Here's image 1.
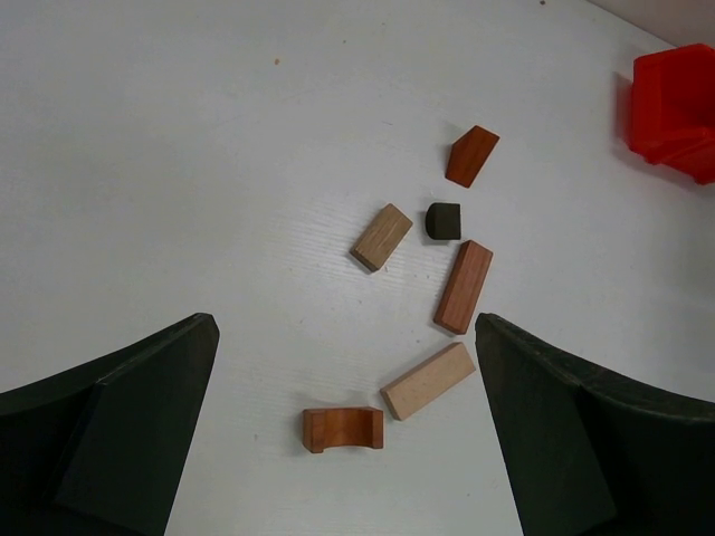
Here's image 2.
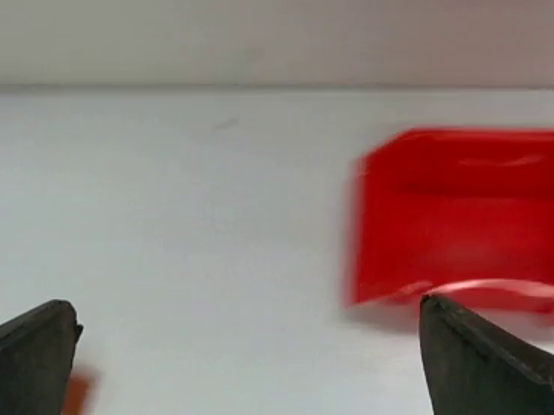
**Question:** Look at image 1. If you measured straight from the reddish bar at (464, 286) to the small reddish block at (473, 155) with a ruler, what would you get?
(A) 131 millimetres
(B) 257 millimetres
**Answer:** A

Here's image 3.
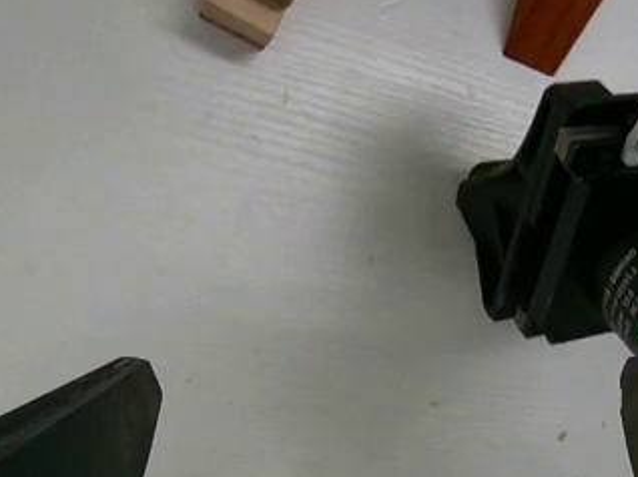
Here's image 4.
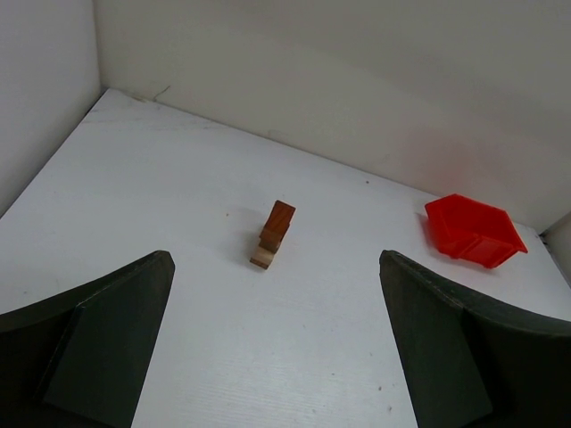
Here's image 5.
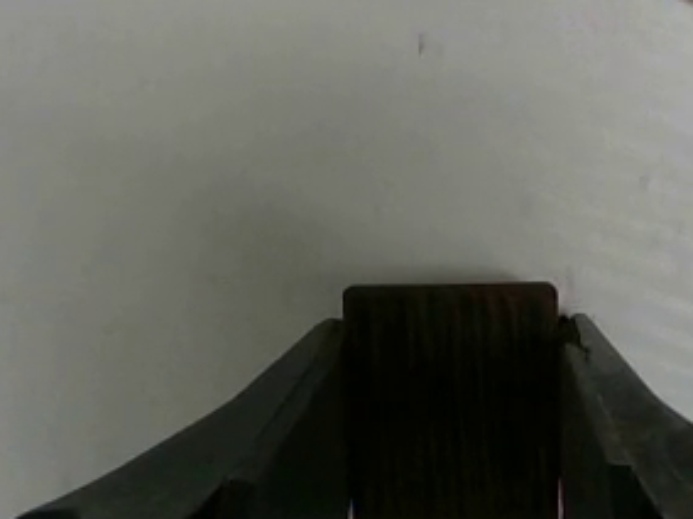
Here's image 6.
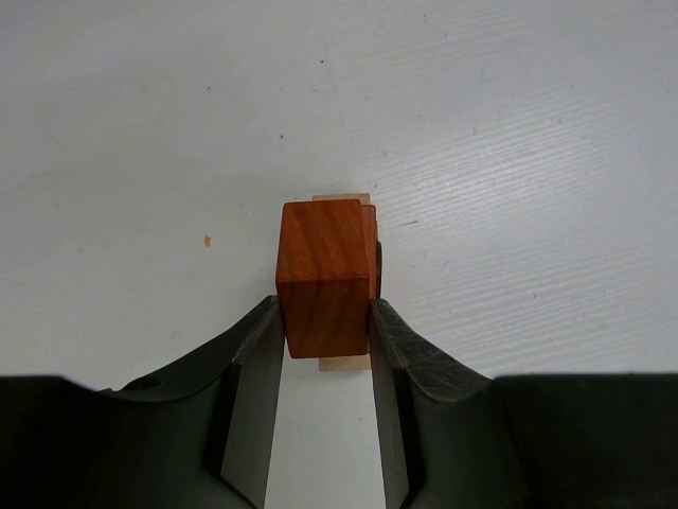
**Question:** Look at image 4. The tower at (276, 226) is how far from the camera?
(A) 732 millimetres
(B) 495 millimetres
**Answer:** B

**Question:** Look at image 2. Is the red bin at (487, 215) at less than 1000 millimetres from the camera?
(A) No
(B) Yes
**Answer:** B

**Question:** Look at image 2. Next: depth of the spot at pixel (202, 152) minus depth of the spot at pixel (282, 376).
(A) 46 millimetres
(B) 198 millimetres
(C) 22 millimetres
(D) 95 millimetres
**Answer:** D

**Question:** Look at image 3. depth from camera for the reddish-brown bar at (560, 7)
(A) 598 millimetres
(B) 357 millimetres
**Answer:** B

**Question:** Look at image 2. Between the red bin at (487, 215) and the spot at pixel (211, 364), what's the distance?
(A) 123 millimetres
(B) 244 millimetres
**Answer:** B

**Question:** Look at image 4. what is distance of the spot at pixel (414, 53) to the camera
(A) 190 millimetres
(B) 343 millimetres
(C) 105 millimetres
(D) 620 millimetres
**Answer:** D

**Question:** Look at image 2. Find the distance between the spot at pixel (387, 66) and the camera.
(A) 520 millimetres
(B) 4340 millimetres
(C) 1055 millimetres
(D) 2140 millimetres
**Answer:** A

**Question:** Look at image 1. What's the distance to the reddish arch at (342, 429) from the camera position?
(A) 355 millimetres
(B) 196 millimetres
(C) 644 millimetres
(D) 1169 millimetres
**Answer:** A

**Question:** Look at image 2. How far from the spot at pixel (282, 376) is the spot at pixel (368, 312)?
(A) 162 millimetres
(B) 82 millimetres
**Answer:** B

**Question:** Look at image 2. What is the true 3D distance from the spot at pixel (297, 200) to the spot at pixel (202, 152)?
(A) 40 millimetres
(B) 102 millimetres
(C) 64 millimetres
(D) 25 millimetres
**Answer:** B

